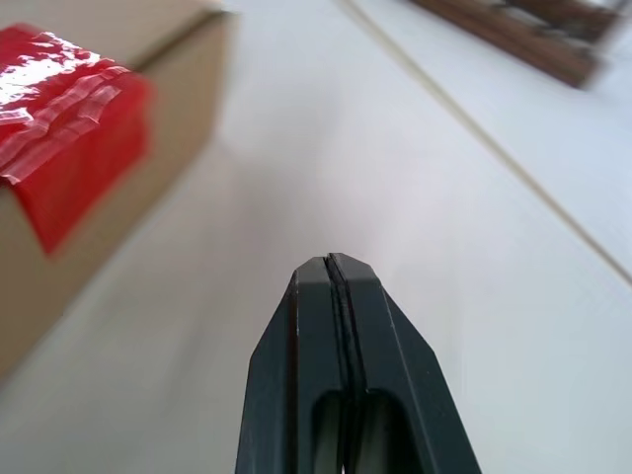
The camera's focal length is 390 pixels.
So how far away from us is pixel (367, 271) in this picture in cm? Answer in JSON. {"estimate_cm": 8.1}
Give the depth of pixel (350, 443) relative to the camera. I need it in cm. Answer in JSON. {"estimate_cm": 6.2}
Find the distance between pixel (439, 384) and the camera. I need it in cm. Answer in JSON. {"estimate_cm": 6.1}
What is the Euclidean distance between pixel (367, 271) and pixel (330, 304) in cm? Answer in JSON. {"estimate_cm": 1.5}
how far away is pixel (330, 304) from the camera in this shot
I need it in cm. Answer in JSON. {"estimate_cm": 7.0}
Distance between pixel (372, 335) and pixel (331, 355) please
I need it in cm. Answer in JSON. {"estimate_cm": 0.8}
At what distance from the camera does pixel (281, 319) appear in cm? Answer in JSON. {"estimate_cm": 6.9}
